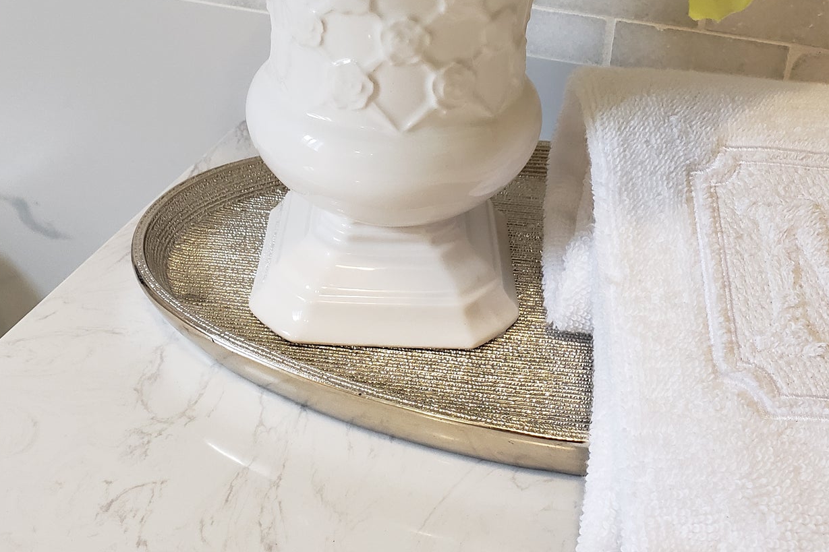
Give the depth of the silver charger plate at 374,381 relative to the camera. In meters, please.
approx. 0.474 meters
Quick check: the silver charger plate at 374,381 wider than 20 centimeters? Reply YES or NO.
NO
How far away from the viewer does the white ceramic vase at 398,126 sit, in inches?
approx. 17.7 inches
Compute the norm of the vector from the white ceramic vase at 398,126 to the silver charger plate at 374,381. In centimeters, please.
approx. 9.7 centimeters
